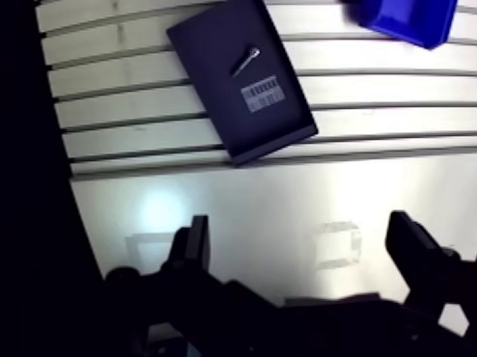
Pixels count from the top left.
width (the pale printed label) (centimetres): 3.7
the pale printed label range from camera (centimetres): 49.0
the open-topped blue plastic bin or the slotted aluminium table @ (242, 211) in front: open-topped blue plastic bin
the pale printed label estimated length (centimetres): 5.2
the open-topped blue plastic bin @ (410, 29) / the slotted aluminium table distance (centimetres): 36.7
